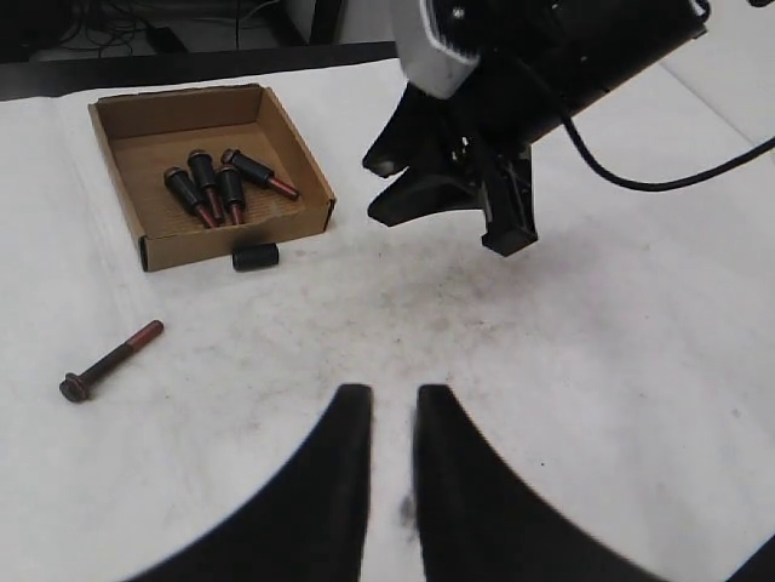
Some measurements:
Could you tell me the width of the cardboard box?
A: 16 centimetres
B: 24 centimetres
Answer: A
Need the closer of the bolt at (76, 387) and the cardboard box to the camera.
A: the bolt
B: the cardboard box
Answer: A
